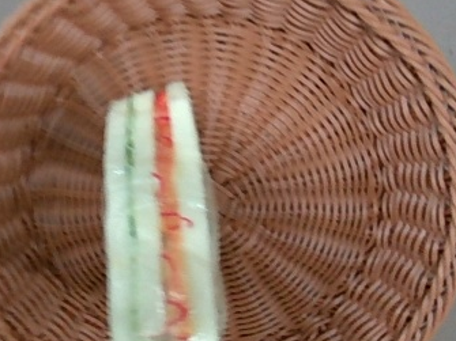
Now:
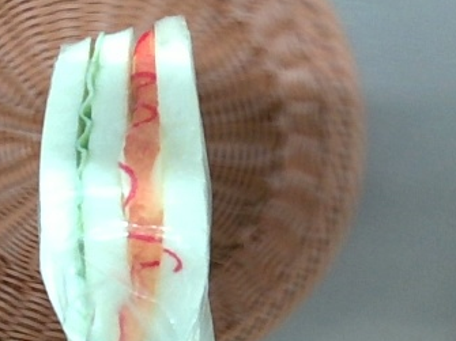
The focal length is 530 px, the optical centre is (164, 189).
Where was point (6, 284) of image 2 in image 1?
[62, 310]
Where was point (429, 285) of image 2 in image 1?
out of view
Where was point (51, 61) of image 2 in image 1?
hidden
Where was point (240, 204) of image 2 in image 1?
[313, 293]
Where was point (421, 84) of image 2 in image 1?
out of view
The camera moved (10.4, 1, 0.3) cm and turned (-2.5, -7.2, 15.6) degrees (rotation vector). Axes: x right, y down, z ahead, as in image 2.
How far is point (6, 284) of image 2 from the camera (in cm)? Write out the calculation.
Match in image 1: (62, 310)
Lens distortion: small
With the camera's turn undone = (62, 310) rotated by (2.5, 7.2, -15.6) degrees = (162, 298)
Disparity in x = 162 - 6 = 156 px
Pixels from centre = 162 - 164 = -2 px
Depth = (focal length * move right - pixels from centre * move ahead) / disparity = (530 * 10.4 - (-2) * 0.3) / 156 = (5512 - (-0.6)) / 156 = 5512.6 / 156 = 35.3 cm
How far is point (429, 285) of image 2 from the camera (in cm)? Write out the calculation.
Match in image 1: out of view, so can't triangulate
Depth by eye ≈ 34.2 cm
